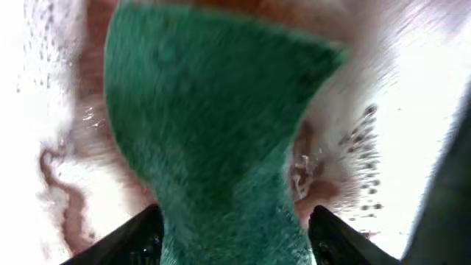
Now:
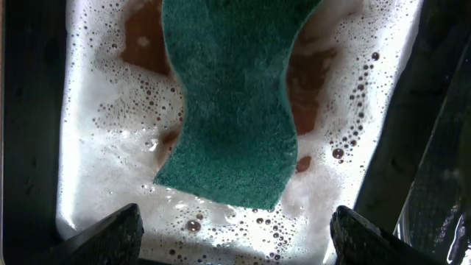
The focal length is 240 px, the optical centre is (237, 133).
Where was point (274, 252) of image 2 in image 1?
out of view
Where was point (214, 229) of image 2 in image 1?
out of view
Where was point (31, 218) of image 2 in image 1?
out of view
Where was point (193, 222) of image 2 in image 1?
out of view
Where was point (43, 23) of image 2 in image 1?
out of view
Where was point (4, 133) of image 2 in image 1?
out of view
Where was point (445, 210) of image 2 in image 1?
out of view
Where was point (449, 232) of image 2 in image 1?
out of view
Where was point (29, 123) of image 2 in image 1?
out of view
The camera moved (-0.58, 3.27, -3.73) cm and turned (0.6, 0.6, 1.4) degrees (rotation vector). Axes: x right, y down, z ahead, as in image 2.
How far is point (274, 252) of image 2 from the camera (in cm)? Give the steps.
Same point in image 1: out of view, so can't triangulate
Depth ≈ 15.5 cm
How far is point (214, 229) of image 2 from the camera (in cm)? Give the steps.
Same point in image 1: out of view, so can't triangulate
Depth ≈ 14.8 cm
